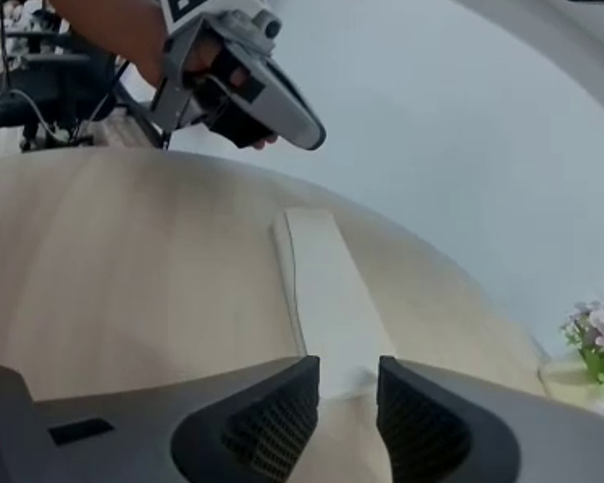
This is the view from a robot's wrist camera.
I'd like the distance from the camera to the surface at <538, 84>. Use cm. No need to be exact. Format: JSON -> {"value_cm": 38}
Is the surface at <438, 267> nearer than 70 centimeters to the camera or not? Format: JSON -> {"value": true}
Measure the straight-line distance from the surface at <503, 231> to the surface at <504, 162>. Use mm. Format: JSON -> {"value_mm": 197}
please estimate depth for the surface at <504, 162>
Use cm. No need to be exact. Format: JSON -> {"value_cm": 49}
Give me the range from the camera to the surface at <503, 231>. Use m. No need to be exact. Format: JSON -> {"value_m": 0.53}
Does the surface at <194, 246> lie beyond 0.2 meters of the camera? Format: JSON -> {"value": false}
